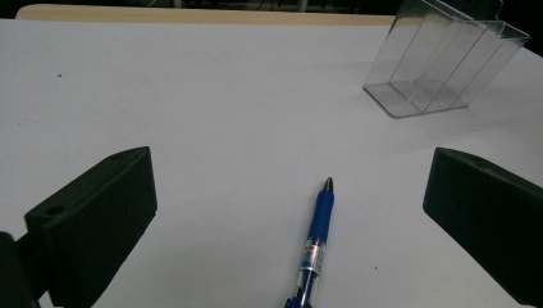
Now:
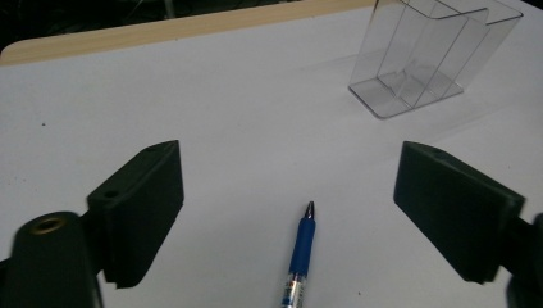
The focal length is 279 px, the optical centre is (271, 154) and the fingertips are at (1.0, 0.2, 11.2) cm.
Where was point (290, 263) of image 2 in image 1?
[309, 230]
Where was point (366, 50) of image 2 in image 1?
[381, 59]
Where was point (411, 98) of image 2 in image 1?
[422, 104]
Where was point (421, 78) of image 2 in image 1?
[431, 90]
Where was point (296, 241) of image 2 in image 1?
[315, 211]
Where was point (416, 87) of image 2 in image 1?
[426, 96]
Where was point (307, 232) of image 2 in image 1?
[327, 202]
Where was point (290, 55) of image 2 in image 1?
[307, 53]
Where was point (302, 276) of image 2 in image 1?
[322, 242]
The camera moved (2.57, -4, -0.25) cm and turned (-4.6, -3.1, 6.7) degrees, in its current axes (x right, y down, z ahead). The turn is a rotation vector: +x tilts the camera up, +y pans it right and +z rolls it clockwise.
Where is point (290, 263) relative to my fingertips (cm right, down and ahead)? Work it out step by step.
Same point in image 1: (309, 230)
Lens distortion: small
Corrected for the turn = (309, 230) rotated by (4.6, 3.1, -6.7) degrees = (331, 201)
Shift in y = 201 − 263 = -62 px
Pixels from centre = 201 − 154 = 47 px
Depth = (focal length × move down − pixels from centre × move ahead) / shift = (279 × (-4) − 47 × (-0.25)) / (-62) = (-1116 − (-11.75)) / (-62) = -1104.25 / (-62) = 17.8 cm
Right of the camera = (x − centre x) × depth / focal length = (290 − 271) × 17.8 / 279 = 1.2 cm
Down from the camera = (y − centre y) × depth / focal length = (263 − 154) × 17.8 / 279 = 7.0 cm
From the fingertips = (right, down, depth) − fingertips = (1.2, 7.0, 17.8) − (1.0, 0.2, 11.2) = (0.2, 6.8, 6.6) cm
If I closed now, would that point be between the fingertips? no
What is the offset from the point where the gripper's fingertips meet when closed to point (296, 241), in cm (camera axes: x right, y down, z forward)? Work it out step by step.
Same point in image 1: (315, 211)
Lens distortion: small
Corrected for the turn = (315, 211) rotated by (4.6, 3.1, -6.7) degrees = (335, 182)
Shift in y = 182 − 241 = -59 px
Pixels from centre = 182 − 154 = 28 px
Depth = (focal length × move down − pixels from centre × move ahead) / shift = (279 × (-4) − 28 × (-0.25)) / (-59) = (-1116 − (-7)) / (-59) = -1109 / (-59) = 18.8 cm
Right of the camera = (x − centre x) × depth / focal length = (296 − 271) × 18.8 / 279 = 1.7 cm
Down from the camera = (y − centre y) × depth / focal length = (241 − 154) × 18.8 / 279 = 5.9 cm
From the fingertips = (right, down, depth) − fingertips = (1.7, 5.9, 18.8) − (1.0, 0.2, 11.2) = (0.7, 5.7, 7.6) cm
If I closed now, would that point be between the fingertips? no
